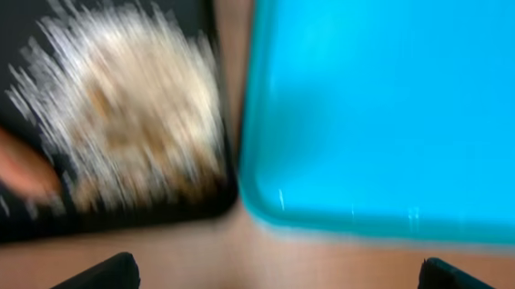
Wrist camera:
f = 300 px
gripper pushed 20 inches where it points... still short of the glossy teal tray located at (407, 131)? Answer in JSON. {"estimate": false}
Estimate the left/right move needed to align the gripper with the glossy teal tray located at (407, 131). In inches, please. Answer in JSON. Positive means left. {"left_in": -4.3}
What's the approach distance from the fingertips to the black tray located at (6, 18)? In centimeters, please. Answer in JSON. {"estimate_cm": 14.4}
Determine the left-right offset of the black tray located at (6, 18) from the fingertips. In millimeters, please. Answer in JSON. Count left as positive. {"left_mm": 178}
